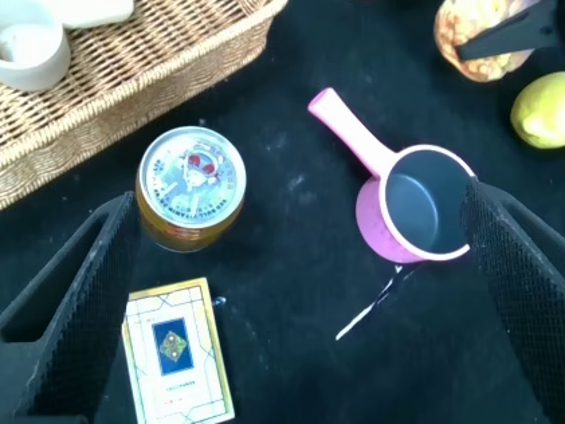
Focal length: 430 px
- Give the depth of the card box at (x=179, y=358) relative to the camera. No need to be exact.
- around 29 centimeters
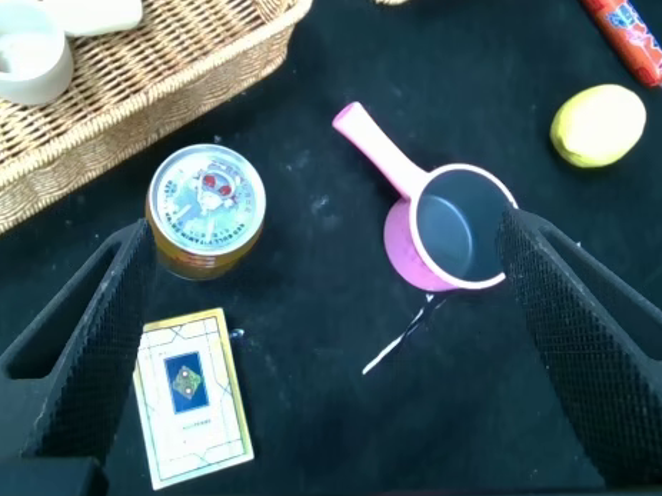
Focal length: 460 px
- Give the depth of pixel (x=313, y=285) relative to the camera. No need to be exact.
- around 33 centimeters
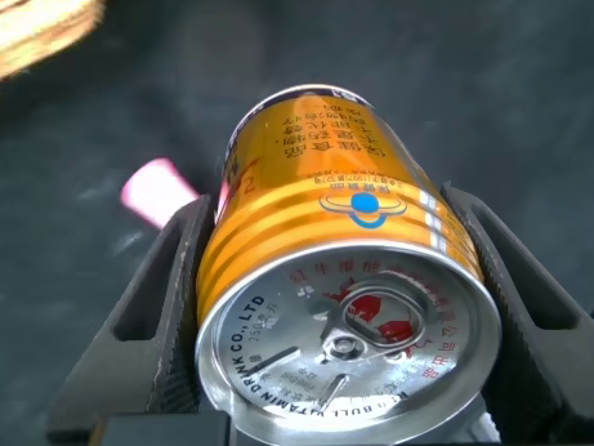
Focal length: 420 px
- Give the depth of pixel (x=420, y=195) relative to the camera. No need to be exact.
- around 9 centimeters
